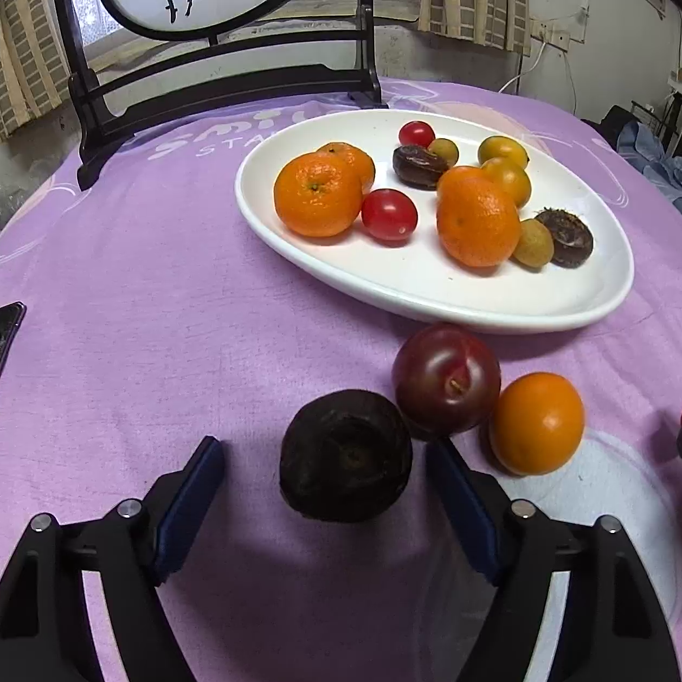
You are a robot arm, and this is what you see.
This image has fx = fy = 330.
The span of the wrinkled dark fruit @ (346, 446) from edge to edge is 4.2 cm.
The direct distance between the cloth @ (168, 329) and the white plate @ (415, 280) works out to 12.3 cm.
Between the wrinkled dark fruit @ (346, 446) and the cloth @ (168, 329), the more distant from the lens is the cloth.
